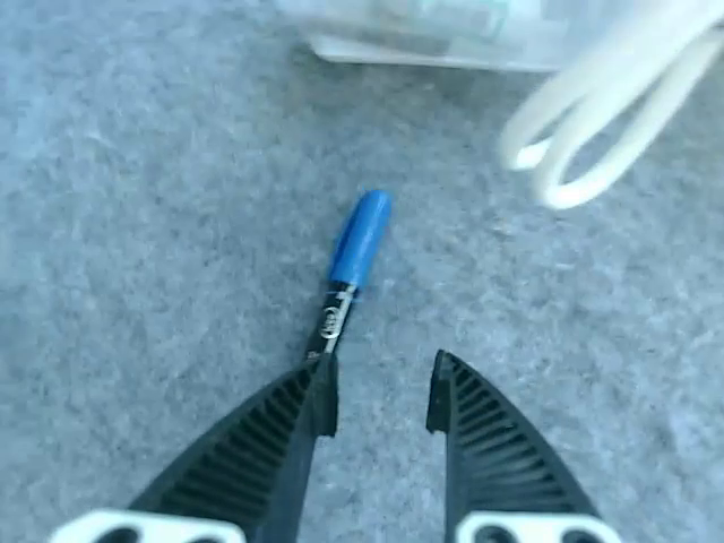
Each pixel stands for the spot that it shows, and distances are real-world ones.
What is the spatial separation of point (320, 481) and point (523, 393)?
77mm

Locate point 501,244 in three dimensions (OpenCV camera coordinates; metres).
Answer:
(0.049, -0.011, 0.200)

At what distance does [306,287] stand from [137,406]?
0.07m

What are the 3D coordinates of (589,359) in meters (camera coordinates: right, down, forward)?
(0.078, 0.032, 0.188)

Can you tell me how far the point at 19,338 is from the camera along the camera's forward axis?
18.5 centimetres

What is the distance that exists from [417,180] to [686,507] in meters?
0.15

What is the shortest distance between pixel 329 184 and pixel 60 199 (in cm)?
10.6

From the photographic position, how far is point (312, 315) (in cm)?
19.2

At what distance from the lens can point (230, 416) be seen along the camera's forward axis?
0.10 metres

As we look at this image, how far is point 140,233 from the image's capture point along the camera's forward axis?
0.653 ft

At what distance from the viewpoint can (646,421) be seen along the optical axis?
18.2cm

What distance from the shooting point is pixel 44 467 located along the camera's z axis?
0.567ft

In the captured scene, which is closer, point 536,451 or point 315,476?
point 536,451

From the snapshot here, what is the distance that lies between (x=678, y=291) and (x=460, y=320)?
0.09m

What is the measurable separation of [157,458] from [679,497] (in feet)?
0.59

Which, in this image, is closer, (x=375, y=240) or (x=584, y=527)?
(x=584, y=527)

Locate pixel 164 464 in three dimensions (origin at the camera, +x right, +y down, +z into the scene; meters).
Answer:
(-0.072, 0.066, 0.175)

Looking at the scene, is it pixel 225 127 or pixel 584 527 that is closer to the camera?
pixel 584 527

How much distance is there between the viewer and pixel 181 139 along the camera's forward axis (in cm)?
21.1

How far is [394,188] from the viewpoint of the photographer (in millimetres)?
207

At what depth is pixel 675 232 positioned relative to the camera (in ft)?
0.68
